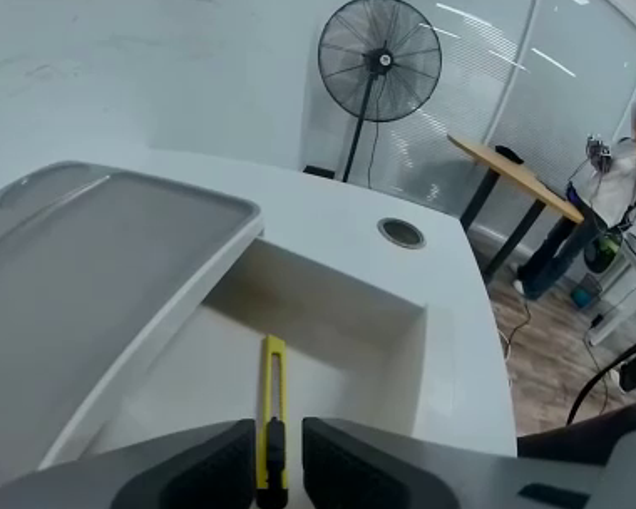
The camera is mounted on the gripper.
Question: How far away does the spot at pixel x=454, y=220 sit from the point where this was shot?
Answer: 428 mm

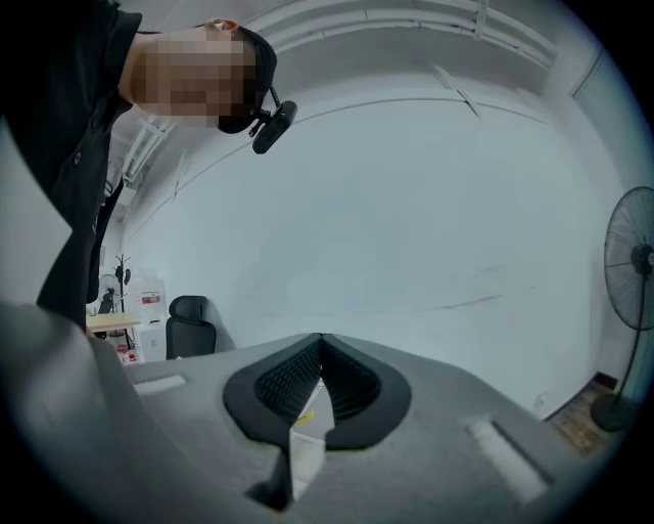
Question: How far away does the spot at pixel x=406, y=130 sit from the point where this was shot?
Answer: 580 mm

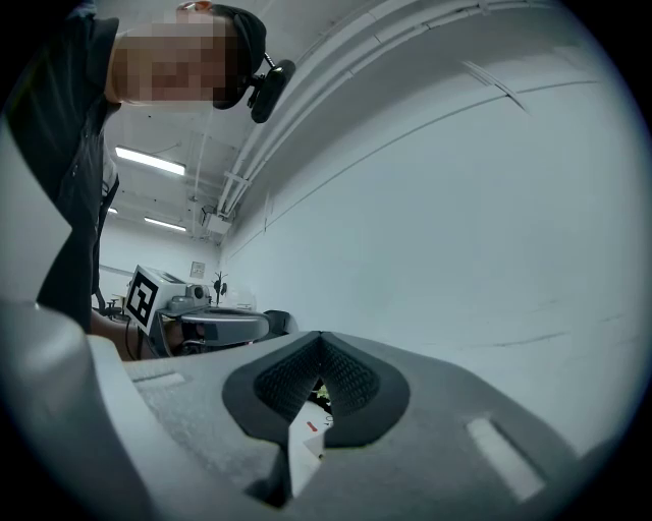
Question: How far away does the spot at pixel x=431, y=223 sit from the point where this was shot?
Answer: 572 mm

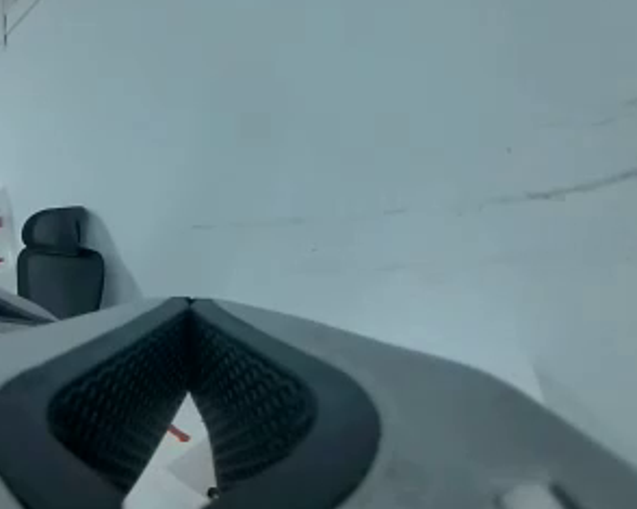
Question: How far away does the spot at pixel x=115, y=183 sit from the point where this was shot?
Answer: 880 mm

